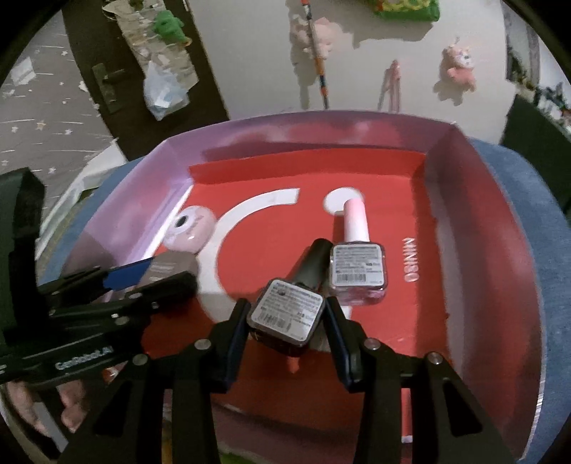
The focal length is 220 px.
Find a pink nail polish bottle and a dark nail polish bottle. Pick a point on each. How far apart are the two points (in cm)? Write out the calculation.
Pink nail polish bottle: at (357, 271), depth ≈ 11.9 cm
Dark nail polish bottle: at (285, 314), depth ≈ 10.2 cm
Difference in the image plane ≈ 4.4 cm
Depth difference = 11.9 - 10.2 = 1.7 cm
Straight-line distance = sqrt(difference in the image plane^2 + depth difference^2) = sqrt(4.4^2 + 1.7^2) = 4.7 cm
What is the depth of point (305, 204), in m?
0.19
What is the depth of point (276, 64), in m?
0.91
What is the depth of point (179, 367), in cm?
6.0
